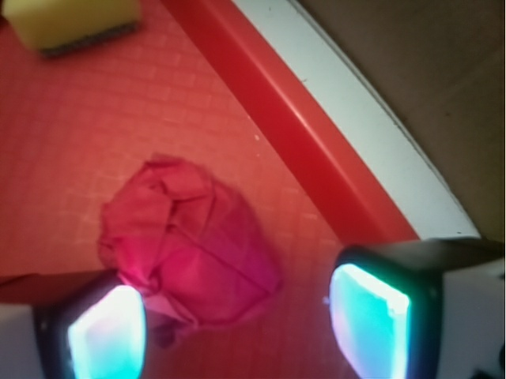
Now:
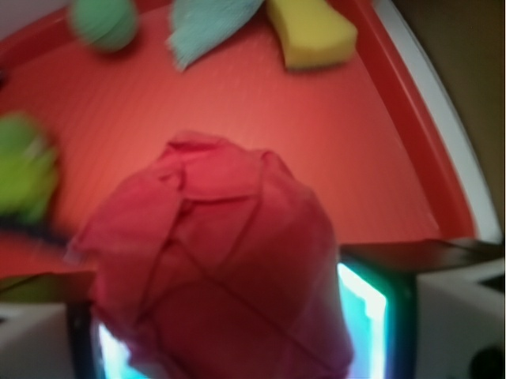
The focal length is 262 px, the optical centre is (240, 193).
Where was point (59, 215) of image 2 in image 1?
out of view
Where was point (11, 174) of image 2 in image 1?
out of view
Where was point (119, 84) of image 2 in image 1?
out of view
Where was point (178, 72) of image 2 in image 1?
out of view
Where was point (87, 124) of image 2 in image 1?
out of view
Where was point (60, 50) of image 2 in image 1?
out of view
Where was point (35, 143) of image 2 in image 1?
out of view
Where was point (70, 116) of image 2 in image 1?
out of view
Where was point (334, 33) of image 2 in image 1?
out of view
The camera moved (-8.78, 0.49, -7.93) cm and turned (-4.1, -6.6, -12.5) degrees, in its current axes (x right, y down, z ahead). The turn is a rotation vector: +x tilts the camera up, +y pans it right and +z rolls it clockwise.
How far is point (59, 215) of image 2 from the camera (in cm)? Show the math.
In image 1: out of view, so can't triangulate
Depth by eye ~ 16.3 cm
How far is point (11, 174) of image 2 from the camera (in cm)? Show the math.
In image 1: out of view, so can't triangulate
Depth by eye ~ 14.3 cm
